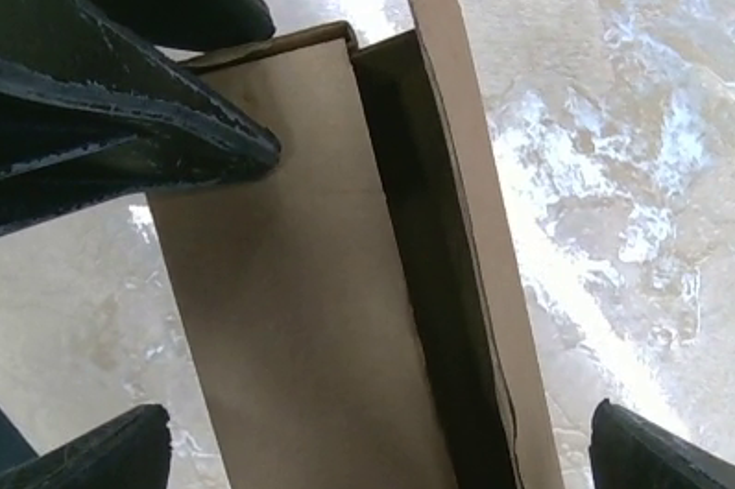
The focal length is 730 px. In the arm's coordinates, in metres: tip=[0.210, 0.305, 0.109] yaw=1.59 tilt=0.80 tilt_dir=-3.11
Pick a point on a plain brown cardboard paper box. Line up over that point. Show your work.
Plain brown cardboard paper box: pixel (318, 290)
Spot straight below the gripper: (378, 407)
Gap right in the image: about -0.013 m
Gap up in the image: about 0.025 m
Image right, in the arm's axes = (cos(yaw), sin(yaw)) = (cos(1.59), sin(1.59)) = (-0.019, 1.000)
Image up, in the arm's axes = (-sin(yaw), cos(yaw)) = (-1.000, -0.019)
Move = gap right * image right + gap up * image up = -0.013 * (-0.019, 1.000) + 0.025 * (-1.000, -0.019) = (-0.025, -0.013) m
New position = tip + move = (0.210, 0.305) + (-0.025, -0.013) = (0.185, 0.292) m
Distance to move = sqrt((-0.025)^2 + (-0.013)^2) = 0.028 m
Lined up already (within 0.02 m)? 0.028 >= 0.02, so no
